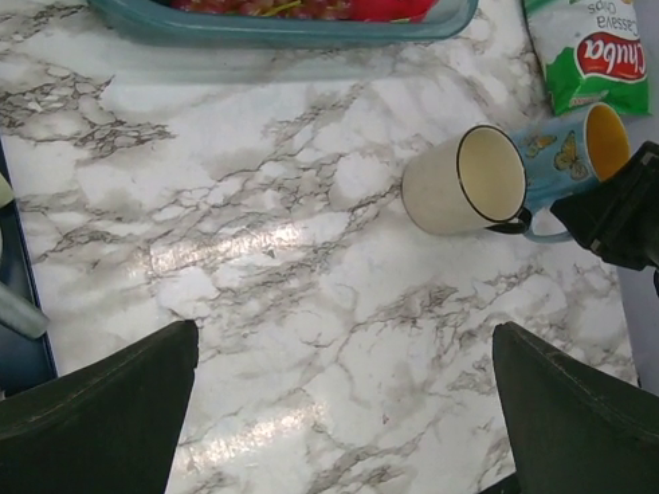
Find the depth of the point at (516, 55).
0.638 m.

Find the depth of the point at (11, 66).
0.368 m.

Find the depth of the point at (580, 71).
0.594 m.

